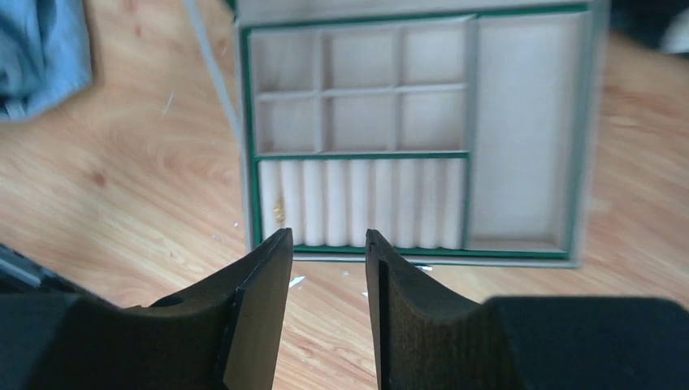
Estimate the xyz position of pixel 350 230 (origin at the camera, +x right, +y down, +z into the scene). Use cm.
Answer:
(0.7, 2.7, 24.9)

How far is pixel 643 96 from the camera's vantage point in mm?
258

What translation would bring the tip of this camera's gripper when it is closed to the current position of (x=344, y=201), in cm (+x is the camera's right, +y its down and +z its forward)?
(0.8, -1.4, 9.8)

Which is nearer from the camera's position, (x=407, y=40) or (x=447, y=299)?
(x=447, y=299)

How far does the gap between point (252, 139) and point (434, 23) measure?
0.142m

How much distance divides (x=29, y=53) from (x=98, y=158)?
98 mm

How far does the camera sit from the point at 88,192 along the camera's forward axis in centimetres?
33.7

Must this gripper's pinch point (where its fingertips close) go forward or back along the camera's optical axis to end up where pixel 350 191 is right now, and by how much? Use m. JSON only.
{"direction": "forward", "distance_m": 0.096}

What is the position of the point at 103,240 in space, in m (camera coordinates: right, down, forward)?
(-0.235, 0.048, 0.343)

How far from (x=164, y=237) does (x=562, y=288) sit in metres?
0.358

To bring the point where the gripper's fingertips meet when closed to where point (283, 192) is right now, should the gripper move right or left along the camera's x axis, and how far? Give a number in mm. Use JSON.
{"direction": "left", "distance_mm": 36}

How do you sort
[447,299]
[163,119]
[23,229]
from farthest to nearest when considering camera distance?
[23,229] > [163,119] > [447,299]

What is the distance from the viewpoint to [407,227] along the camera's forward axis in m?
0.243

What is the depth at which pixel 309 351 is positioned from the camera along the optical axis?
33.0 cm

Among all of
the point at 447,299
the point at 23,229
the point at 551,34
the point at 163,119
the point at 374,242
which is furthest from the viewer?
the point at 23,229

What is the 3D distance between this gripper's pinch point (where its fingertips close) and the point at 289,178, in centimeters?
10.9

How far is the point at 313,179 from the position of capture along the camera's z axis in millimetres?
247

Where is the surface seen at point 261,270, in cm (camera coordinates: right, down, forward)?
(-2.2, 2.2, 9.7)

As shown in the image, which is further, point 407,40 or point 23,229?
point 23,229

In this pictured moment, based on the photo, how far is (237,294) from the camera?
8.0 centimetres

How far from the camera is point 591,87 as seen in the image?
0.683ft

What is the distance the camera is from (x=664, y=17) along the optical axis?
0.201 m

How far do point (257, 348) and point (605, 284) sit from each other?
308 mm

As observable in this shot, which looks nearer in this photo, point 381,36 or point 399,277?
point 399,277

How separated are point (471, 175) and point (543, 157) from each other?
2.06 inches

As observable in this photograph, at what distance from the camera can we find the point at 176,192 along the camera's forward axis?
0.324 m

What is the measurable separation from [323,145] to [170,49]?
17.6cm
